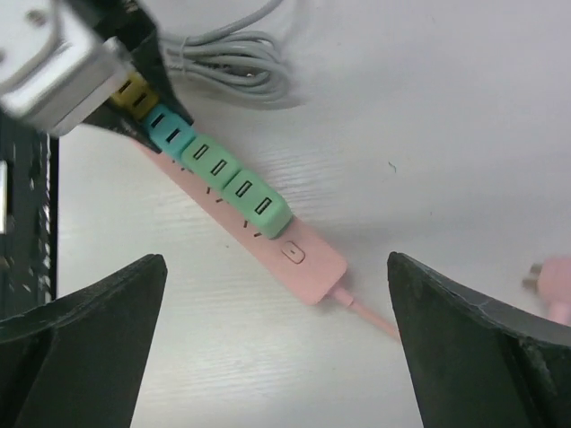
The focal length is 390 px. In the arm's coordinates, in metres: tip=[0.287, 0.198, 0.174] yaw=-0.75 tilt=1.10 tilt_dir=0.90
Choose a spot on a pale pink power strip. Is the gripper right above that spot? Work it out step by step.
Pale pink power strip: at (297, 256)
Where the gripper would land: (304, 279)
Offset right in the image: about -0.005 m
Offset up in the image: about 0.019 m
Image right, in the arm's axes = (cos(yaw), sin(yaw)) = (cos(-0.75), sin(-0.75)) = (0.732, -0.682)
Image up, in the arm's axes = (-sin(yaw), cos(yaw)) = (0.682, 0.732)
Move = offset right * image right + offset up * image up = -0.005 * (0.732, -0.682) + 0.019 * (0.682, 0.732) = (0.009, 0.017) m
Goal = tip + move = (0.287, 0.198) + (0.009, 0.017) = (0.296, 0.215) m
Length of the move = sqrt(0.009^2 + 0.017^2) = 0.019 m
Lined up (within 0.02 m)? 0.019 < 0.02, so yes
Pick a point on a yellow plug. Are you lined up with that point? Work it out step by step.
Yellow plug: at (136, 98)
Where the gripper would land: (304, 279)
Offset right in the image: about -0.117 m
Offset up in the image: about 0.129 m
Image right, in the arm's axes = (cos(yaw), sin(yaw)) = (cos(-0.75), sin(-0.75)) = (0.732, -0.682)
Image up, in the arm's axes = (-sin(yaw), cos(yaw)) = (0.682, 0.732)
Move = offset right * image right + offset up * image up = -0.117 * (0.732, -0.682) + 0.129 * (0.682, 0.732) = (0.002, 0.174) m
Goal = tip + move = (0.287, 0.198) + (0.002, 0.174) = (0.289, 0.372) m
Length of the move = sqrt(0.002^2 + 0.174^2) = 0.174 m
Lined up (within 0.02 m)? 0.174 >= 0.02, so no
